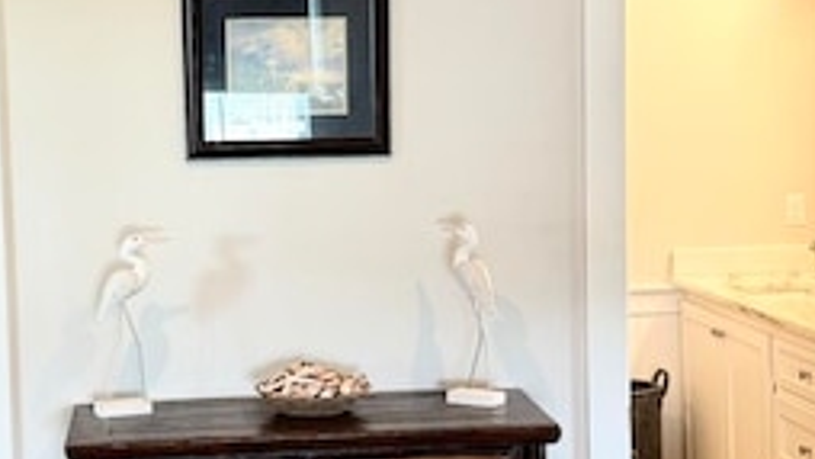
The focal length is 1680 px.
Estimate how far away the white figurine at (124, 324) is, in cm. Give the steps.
Edges: (126, 230), (123, 418)
Physical size ≈ 38.7 cm
Size in pixels = √((126 − 123)² + (418 − 230)²) = 188 px
Distance from the camera = focal length × physical size / size in pixels = 1680 × 38.7 / 188 = 345.8 cm
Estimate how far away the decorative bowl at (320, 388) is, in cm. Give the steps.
Edges: (255, 387), (370, 387)
Physical size ≈ 22.9 cm
Size in pixels = 370 − 255 = 115 px
Distance from the camera = focal length × physical size / size in pixels = 1680 × 22.9 / 115 = 334.5 cm
